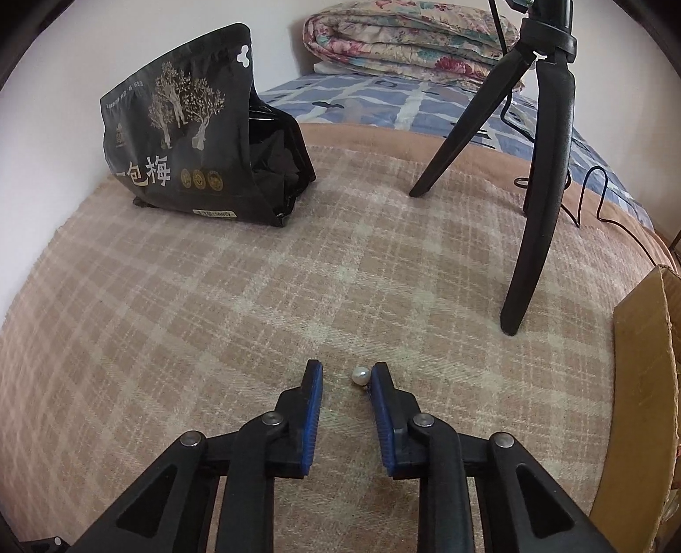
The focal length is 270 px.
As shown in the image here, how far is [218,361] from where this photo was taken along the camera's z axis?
0.419ft

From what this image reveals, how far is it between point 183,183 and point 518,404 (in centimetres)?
27.3

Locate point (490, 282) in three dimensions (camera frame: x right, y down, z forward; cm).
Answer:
(9.5, 0.2, 15.3)

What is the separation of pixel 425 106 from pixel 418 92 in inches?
5.49

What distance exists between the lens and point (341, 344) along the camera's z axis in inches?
5.20

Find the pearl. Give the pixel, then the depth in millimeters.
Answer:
(359,376), 118 millimeters

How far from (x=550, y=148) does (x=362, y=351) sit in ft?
0.463

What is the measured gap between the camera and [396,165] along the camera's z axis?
0.242 meters

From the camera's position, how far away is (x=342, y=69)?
2.347 feet

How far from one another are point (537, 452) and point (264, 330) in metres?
0.160

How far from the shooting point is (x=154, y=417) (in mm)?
106

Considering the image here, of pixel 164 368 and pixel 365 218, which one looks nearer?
pixel 164 368

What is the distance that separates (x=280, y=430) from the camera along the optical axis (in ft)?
0.222

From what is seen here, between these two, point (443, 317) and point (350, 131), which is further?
point (350, 131)

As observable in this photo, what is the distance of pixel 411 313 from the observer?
14.2 centimetres

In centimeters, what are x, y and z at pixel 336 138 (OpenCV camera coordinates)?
(-0.5, -16.2, 28.7)

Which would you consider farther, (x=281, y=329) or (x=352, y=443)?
(x=281, y=329)

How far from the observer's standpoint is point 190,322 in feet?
0.470
